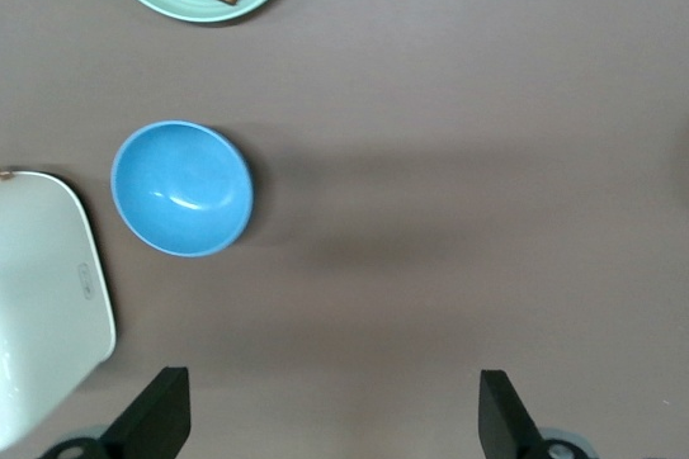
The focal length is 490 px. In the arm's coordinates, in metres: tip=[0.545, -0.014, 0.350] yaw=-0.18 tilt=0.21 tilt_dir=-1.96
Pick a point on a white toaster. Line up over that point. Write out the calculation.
White toaster: at (22, 304)
Where the gripper would land: (372, 153)
Gap right in the image ≈ -0.300 m
Gap up in the image ≈ -0.101 m
Image right, in the arm's axes = (cos(yaw), sin(yaw)) = (cos(-0.18), sin(-0.18)) = (0.984, -0.179)
Image up, in the arm's axes = (-sin(yaw), cos(yaw)) = (0.179, 0.984)
Move = gap right · image right + gap up · image up = -0.300 · (0.984, -0.179) + (-0.101) · (0.179, 0.984) = (-0.313, -0.046) m
Goal = tip + move = (0.545, -0.014) + (-0.313, -0.046) = (0.232, -0.060) m
Distance to move = √((-0.313)² + (-0.046)²) = 0.316 m
Lined up to begin with (within 0.02 m)? 0.316 ≥ 0.02, so no
